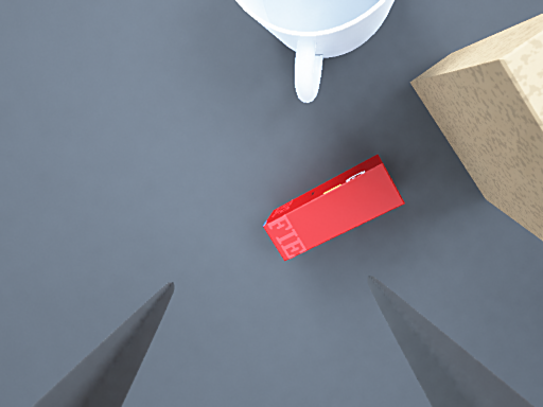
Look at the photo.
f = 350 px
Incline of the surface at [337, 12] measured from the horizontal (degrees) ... 0
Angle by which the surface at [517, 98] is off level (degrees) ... 89
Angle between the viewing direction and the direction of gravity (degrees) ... 20
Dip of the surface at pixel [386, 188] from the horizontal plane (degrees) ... 0
